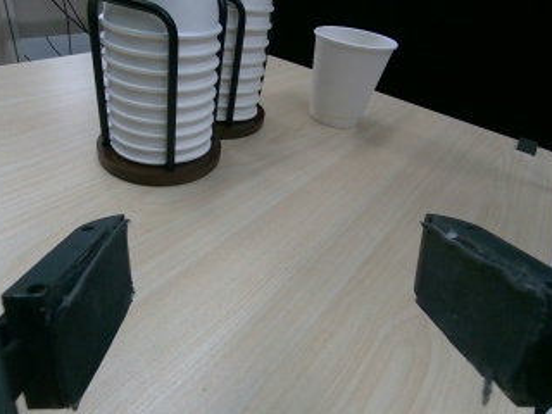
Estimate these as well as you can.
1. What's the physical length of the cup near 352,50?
4.3 inches
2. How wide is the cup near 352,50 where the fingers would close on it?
2.8 inches
